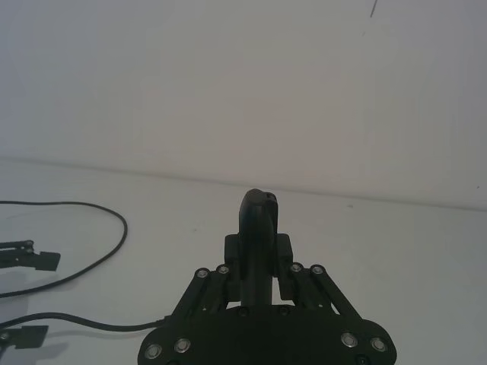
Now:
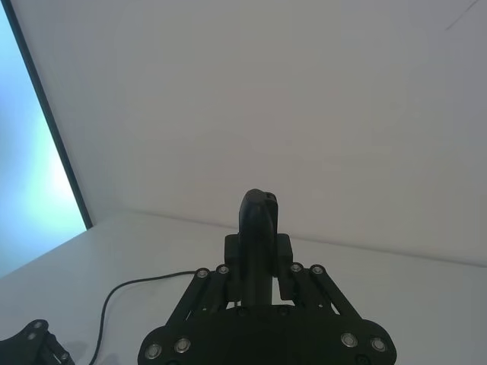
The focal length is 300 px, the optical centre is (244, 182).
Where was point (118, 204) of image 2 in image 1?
out of view
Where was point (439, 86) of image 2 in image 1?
[319, 34]
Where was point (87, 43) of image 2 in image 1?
out of view
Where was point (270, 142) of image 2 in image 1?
[170, 76]
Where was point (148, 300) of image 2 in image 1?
[25, 227]
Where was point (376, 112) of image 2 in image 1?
[268, 53]
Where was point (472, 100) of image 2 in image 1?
[342, 50]
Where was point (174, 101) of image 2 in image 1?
[62, 20]
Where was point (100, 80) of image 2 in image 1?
out of view
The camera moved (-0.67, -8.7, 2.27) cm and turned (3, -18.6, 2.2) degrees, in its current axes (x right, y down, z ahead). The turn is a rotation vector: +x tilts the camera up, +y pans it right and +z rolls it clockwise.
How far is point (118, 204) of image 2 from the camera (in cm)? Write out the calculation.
Same point in image 1: out of view, so can't triangulate
Depth ≈ 82.7 cm
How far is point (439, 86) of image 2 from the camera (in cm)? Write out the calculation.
Same point in image 1: (319, 34)
Lens distortion: small
With the camera's turn undone = (319, 34) rotated by (-3, 18.6, -2.2) degrees = (426, 28)
Parallax in y = 28 - 86 = -58 px
Pixels from centre = 28 - 182 = -154 px
Depth = (focal length · move down - pixels from centre · move ahead) / parallax = (300 · (-8.7) - (-154) · 2.27) / (-58) = (-2610 - (-349.58)) / (-58) = -2260.42 / (-58) = 39.0 cm
